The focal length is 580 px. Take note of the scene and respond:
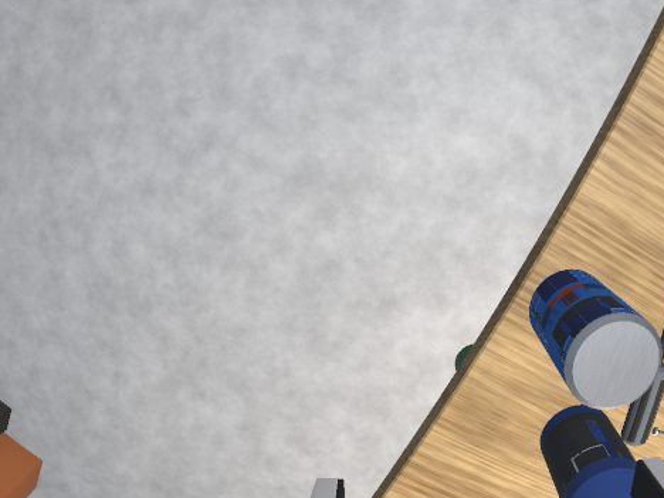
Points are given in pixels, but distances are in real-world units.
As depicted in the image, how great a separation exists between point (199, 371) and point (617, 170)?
3.526 ft

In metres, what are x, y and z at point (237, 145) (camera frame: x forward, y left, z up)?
(1.167, 0.196, 0.210)

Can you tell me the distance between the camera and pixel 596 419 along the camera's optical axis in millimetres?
425

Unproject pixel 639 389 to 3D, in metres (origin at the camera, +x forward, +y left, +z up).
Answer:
(0.320, -0.190, -0.091)

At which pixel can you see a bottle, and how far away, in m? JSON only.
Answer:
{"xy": [595, 478], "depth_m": 0.353}

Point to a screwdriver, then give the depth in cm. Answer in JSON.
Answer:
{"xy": [649, 403], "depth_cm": 42.0}

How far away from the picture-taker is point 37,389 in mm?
1367

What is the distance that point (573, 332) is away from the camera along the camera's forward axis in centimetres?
32.9

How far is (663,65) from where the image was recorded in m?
0.387

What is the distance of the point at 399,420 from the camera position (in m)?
1.245

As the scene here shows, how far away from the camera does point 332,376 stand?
1243 millimetres

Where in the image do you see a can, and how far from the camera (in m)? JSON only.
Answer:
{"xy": [595, 339], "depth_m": 0.317}

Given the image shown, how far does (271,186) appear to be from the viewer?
1.175m

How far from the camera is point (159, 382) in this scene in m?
1.305
